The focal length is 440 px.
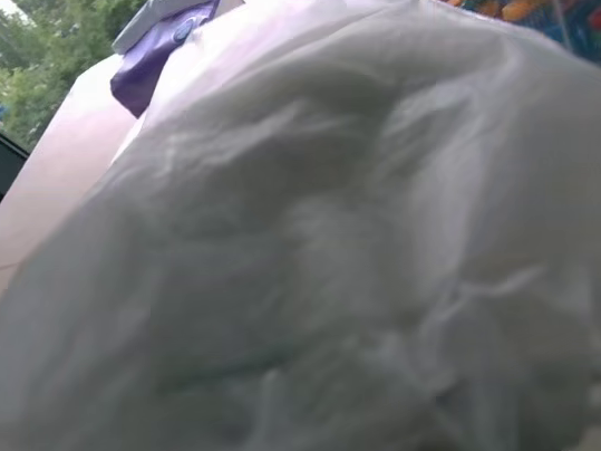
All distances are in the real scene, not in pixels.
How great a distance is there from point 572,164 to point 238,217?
4.8cm

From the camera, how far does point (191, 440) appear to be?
0.05m

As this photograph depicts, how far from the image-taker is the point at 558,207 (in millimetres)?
60

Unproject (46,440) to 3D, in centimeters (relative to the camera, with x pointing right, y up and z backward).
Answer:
(-3.5, -3.0, -5.9)

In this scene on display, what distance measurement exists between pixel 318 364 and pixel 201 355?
0.02 meters

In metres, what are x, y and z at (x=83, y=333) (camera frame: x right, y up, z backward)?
(-0.032, -0.016, -0.062)

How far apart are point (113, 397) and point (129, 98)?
365 mm

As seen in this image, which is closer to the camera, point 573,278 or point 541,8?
point 573,278

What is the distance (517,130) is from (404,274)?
2.6 cm

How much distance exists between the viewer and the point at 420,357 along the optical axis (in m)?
0.05

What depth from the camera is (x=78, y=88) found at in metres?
0.68

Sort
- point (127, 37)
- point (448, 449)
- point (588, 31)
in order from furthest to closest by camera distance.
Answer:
1. point (127, 37)
2. point (588, 31)
3. point (448, 449)

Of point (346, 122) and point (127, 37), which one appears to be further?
point (127, 37)

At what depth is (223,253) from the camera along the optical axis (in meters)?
0.06

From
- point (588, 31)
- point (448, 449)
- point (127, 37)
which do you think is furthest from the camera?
point (127, 37)

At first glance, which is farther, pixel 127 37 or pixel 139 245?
pixel 127 37

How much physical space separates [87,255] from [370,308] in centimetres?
4.3

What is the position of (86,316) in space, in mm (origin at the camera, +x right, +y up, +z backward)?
(-32, -13, -63)

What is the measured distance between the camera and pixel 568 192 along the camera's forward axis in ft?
0.20

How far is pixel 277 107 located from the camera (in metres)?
0.07

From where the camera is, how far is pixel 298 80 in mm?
66

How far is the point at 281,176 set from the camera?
6.3cm

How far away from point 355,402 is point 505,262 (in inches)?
0.97
